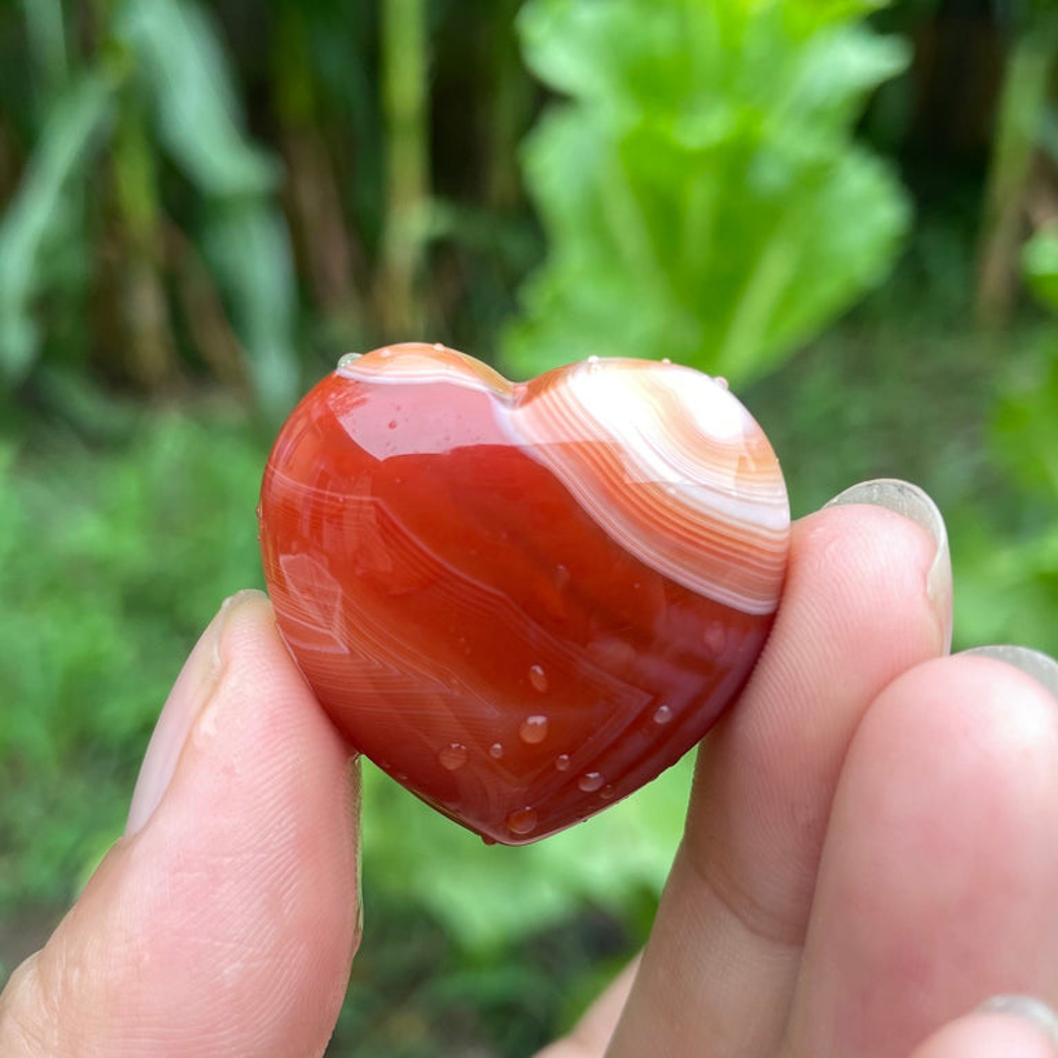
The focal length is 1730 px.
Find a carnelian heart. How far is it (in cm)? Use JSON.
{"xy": [522, 571], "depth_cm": 12.5}
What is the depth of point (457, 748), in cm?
13.0
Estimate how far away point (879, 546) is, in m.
0.132
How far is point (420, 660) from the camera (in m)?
0.127
